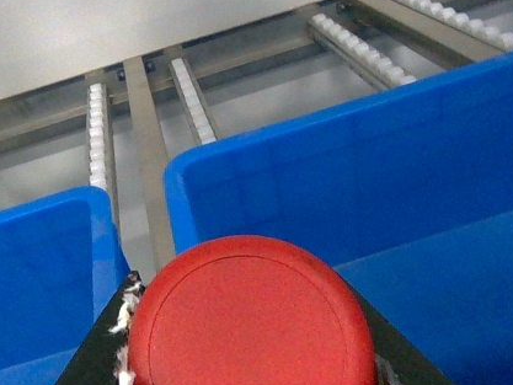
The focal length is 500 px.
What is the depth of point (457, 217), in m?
0.44
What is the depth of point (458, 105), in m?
0.37
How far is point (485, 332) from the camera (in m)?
0.38
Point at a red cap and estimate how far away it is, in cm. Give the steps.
Pixel: (251, 345)
Opposite edges: (131, 347), (372, 347)
Span in the image = 372 - 131 = 241 px
Real span ~ 3.4 cm
Depth = focal length * real span / span in the image = 500 * 3.4 / 241 = 7.1 cm
